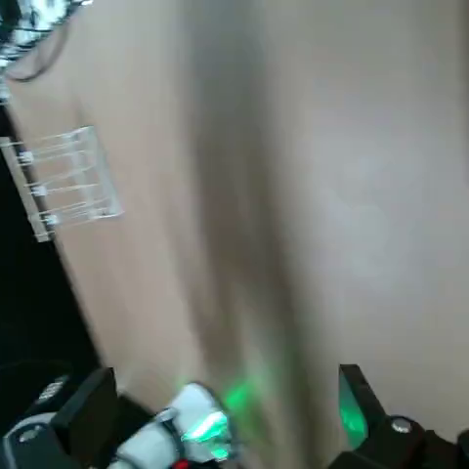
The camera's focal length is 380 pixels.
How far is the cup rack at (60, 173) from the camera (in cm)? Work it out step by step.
Physical size: about 26.9 cm
Opposite edges: (47, 137), (77, 224)
Size in the image = sqrt((77 - 47)^2 + (224 - 137)^2) = 92 px
Distance = focal length * physical size / size in the image = 380 * 26.9 / 92 = 111.1 cm
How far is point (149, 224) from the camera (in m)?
0.893
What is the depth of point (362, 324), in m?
0.591
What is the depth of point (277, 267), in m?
0.667
